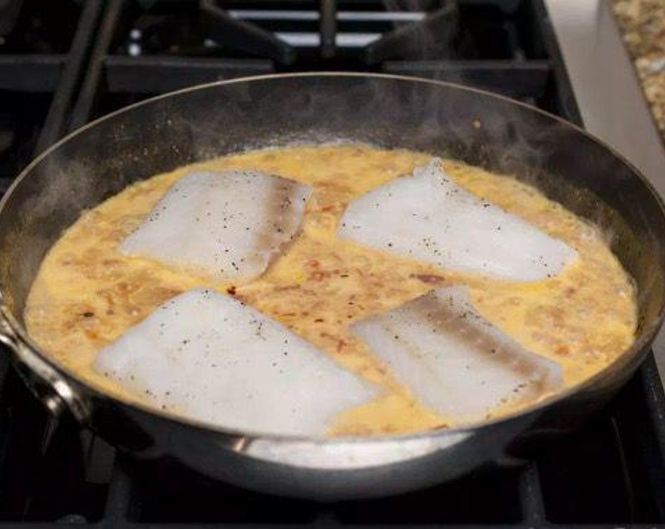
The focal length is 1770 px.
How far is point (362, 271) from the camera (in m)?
0.812
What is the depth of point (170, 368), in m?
0.722
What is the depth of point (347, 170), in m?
0.900
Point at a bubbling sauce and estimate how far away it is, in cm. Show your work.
Pixel: (337, 280)
Edges: (39, 271), (630, 289)
Apparent size = sqrt((630 - 39)^2 + (289 - 271)^2) = 591 px
Actual size: about 26.9 cm
Distance from the camera = focal length * actual size / apparent size = 1770 * 26.9 / 591 = 80.6 cm
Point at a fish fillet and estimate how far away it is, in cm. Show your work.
Pixel: (230, 367)
Edges: (108, 345), (370, 399)
Apparent size = sqrt((370 - 108)^2 + (399 - 345)^2) = 268 px
Actual size: about 10.8 cm
Distance from the camera = focal length * actual size / apparent size = 1770 * 10.8 / 268 = 71.3 cm
